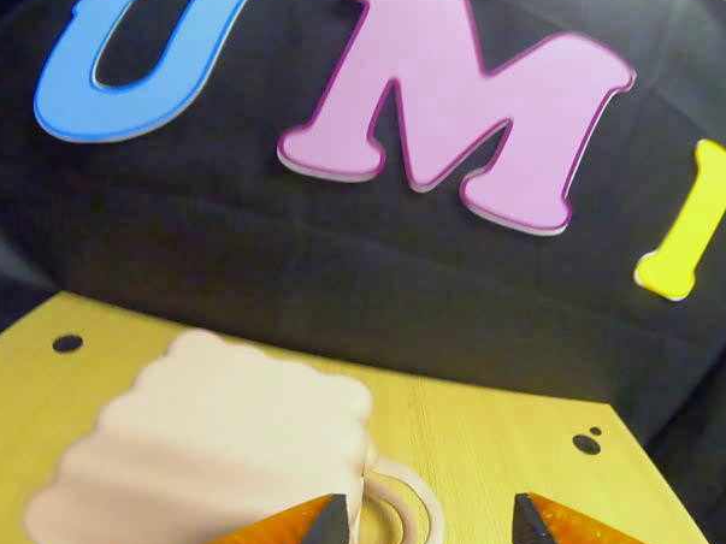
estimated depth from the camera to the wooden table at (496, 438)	0.47 metres
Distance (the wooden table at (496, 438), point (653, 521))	0.28 metres
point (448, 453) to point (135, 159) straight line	0.57 metres
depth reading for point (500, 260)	0.44 metres
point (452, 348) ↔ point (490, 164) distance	0.30 metres
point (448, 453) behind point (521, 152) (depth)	0.06 metres
